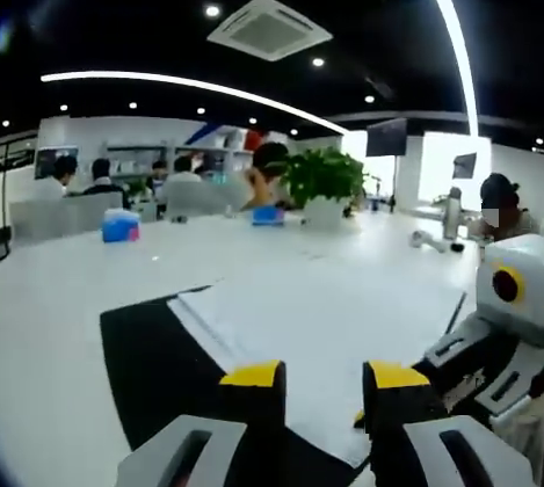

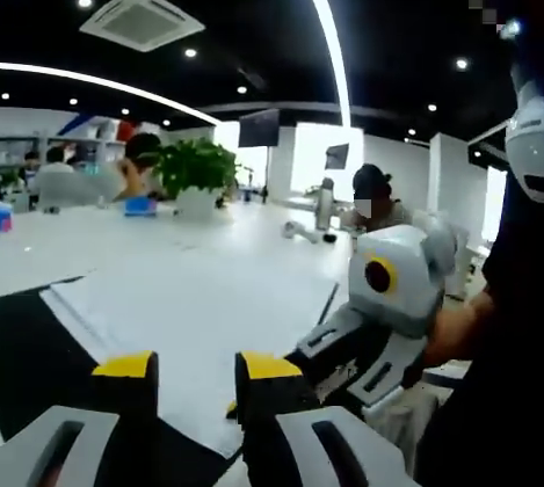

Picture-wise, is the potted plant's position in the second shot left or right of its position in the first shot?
left
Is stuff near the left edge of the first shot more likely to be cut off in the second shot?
yes
